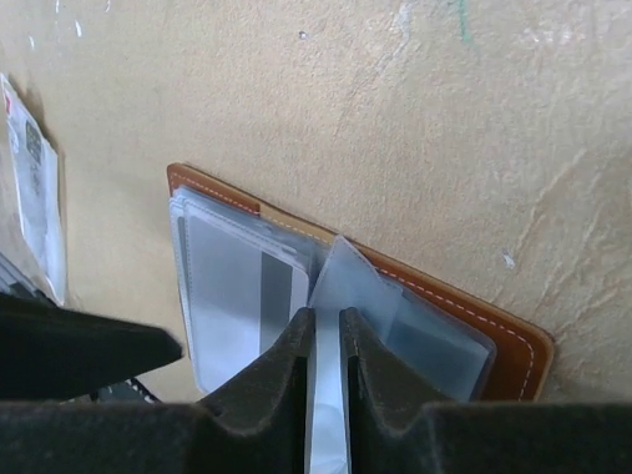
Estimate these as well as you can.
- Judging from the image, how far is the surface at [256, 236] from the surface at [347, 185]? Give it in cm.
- approx. 3.8 centimeters
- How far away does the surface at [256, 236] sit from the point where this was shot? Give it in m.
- approx. 0.161 meters
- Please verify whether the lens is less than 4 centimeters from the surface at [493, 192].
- no
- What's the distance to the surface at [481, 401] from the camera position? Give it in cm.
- approx. 12.4 centimeters
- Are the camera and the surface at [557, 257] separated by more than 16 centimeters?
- no
